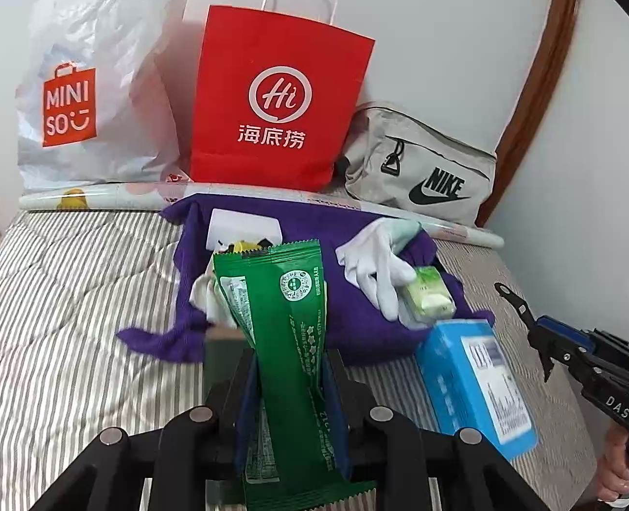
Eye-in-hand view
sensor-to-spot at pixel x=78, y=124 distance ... 24.5 cm.
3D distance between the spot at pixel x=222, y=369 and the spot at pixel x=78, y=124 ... 32.8 cm.
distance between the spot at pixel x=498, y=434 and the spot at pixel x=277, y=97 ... 46.0 cm.
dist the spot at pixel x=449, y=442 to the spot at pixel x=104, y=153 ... 41.3 cm.
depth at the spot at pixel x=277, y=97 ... 36.7 cm.
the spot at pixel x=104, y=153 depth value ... 28.7 cm.
